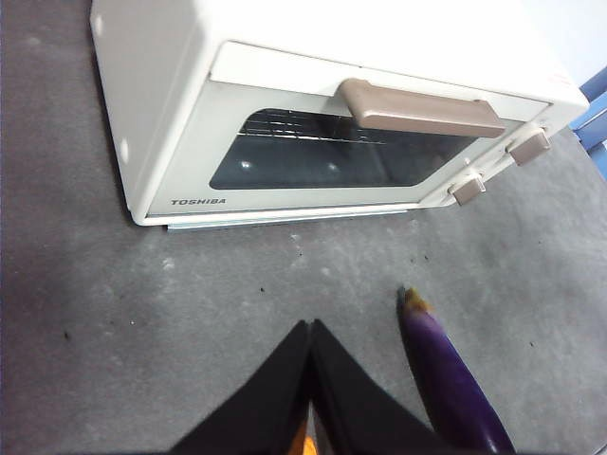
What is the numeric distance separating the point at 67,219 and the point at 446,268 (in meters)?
0.39

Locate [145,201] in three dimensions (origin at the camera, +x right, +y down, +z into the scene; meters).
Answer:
(-0.112, -0.018, 0.292)

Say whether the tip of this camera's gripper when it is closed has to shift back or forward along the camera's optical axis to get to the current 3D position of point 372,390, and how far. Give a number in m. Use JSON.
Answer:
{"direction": "back", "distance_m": 0.042}

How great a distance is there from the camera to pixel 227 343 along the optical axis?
13.08 inches

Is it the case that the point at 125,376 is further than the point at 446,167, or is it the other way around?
the point at 446,167

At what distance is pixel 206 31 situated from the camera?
0.610 feet

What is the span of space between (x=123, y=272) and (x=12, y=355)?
8.5 cm

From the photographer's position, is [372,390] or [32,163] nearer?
[372,390]

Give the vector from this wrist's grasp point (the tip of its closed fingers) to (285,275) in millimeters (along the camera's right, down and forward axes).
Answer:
(-24, 13, 268)

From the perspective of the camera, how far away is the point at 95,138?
36.2 cm

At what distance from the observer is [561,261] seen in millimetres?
653

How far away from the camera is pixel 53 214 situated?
315mm

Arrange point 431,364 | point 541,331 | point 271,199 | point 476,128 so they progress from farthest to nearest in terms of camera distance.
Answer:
1. point 541,331
2. point 431,364
3. point 271,199
4. point 476,128

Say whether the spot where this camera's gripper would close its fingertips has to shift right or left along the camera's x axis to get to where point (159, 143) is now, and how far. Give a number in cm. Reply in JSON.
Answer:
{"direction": "left", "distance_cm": 8.8}

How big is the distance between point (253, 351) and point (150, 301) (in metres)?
0.09

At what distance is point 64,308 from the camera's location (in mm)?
288

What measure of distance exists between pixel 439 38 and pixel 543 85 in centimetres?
11.8

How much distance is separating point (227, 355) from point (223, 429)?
0.27 metres

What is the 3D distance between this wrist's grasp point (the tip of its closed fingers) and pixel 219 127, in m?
0.16

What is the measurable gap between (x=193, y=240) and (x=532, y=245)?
50.0 cm

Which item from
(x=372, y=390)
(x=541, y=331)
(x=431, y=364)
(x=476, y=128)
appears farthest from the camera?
(x=541, y=331)

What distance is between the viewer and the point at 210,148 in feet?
0.84

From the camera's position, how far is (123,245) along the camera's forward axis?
1.080 feet

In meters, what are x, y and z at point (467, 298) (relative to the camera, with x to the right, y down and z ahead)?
(0.182, 0.081, 0.502)

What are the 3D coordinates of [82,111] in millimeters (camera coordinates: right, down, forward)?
(-194, -99, 368)

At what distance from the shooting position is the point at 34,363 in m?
0.27

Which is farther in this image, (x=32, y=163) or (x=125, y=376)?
(x=32, y=163)
